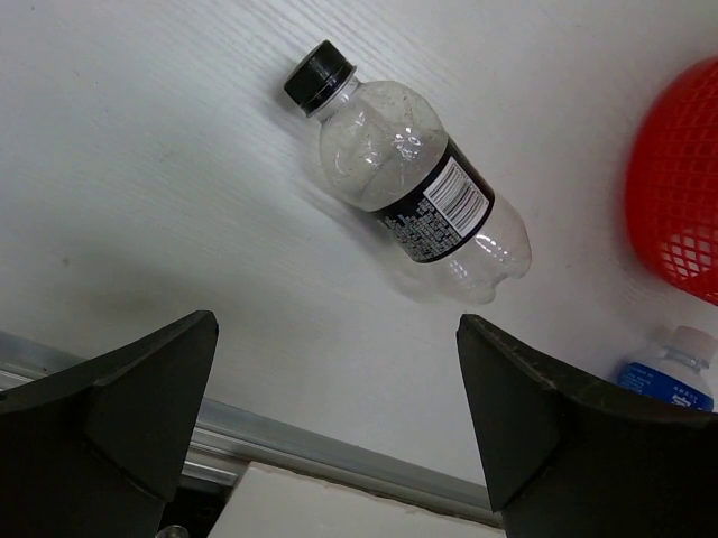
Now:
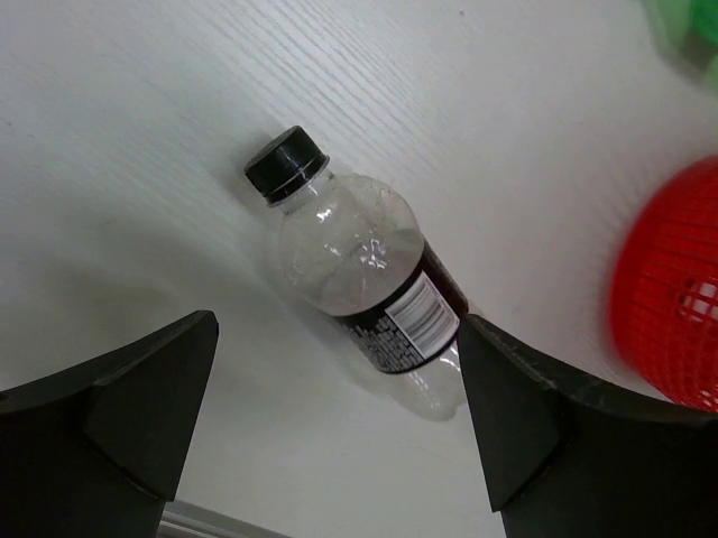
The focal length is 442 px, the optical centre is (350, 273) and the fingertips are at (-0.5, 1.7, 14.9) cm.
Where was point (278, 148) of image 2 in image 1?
[311, 59]
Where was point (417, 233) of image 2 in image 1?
[441, 127]
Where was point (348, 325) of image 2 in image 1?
[390, 217]
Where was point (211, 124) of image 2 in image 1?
[247, 57]
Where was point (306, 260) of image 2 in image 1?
[347, 158]
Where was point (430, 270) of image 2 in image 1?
[458, 158]
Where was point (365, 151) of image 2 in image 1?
[382, 71]
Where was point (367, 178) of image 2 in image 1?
[390, 82]
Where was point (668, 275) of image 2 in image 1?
[673, 178]
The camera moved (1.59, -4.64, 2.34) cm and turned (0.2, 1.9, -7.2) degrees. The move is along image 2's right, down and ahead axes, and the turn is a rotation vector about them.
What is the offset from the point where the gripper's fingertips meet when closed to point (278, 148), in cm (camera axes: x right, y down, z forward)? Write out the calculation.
Same point in image 1: (311, 59)
Lens distortion: small
Without the rotation = (311, 59) rotated by (-0.2, -1.9, 7.2) degrees = (323, 56)
Disparity in y = 56 − 148 = -92 px
Pixels from centre = 56 − 273 = -217 px
Depth = (focal length × move down − pixels from centre × move ahead) / disparity = (442 × (-4.64) − (-217) × 2.34) / (-92) = (-2050.88 − (-507.78)) / (-92) = -1543.1 / (-92) = 16.8 cm
Right of the camera = (x − centre x) × depth / focal length = (278 − 350) × 16.8 / 442 = -2.7 cm
Down from the camera = (y − centre y) × depth / focal length = (148 − 273) × 16.8 / 442 = -4.8 cm
Offset = (right, down, depth) − fingertips = (-2.7, -4.8, 16.8) − (-0.5, 1.7, 14.9) = (-2.2, -6.5, 1.9) cm
Between the fingers? no
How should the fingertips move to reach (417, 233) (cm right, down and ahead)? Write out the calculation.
Same point in image 1: (441, 127)
Lens distortion: small
Without the rotation = (441, 127) rotated by (-0.2, -1.9, 7.2) degrees = (443, 141)
Disparity in y = 141 − 233 = -92 px
Pixels from centre = 141 − 273 = -132 px
Depth = (focal length × move down − pixels from centre × move ahead) / disparity = (442 × (-4.64) − (-132) × 2.34) / (-92) = (-2050.88 − (-308.88)) / (-92) = -1742 / (-92) = 18.9 cm
Right of the camera = (x − centre x) × depth / focal length = (417 − 350) × 18.9 / 442 = 2.9 cm
Down from the camera = (y − centre y) × depth / focal length = (233 − 273) × 18.9 / 442 = -1.7 cm
Offset = (right, down, depth) − fingertips = (2.9, -1.7, 18.9) − (-0.5, 1.7, 14.9) = (3.4, -3.4, 4.0) cm
Between the fingers? no
